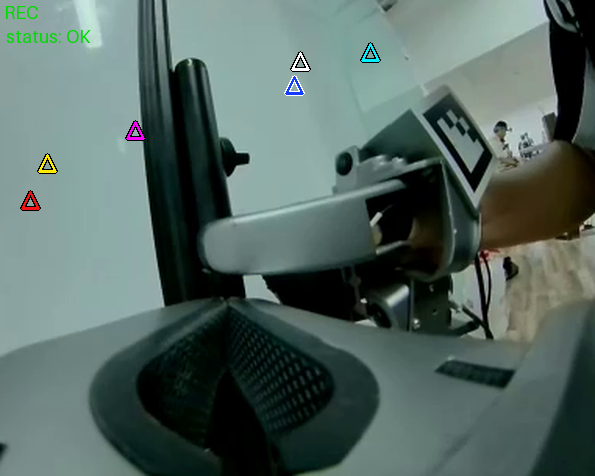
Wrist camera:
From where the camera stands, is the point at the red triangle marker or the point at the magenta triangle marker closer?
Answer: point at the red triangle marker
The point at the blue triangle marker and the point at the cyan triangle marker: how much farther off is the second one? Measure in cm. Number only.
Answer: 17.2
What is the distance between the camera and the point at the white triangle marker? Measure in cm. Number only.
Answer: 86.8
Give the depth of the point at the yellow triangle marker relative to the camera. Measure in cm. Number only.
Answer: 29.6
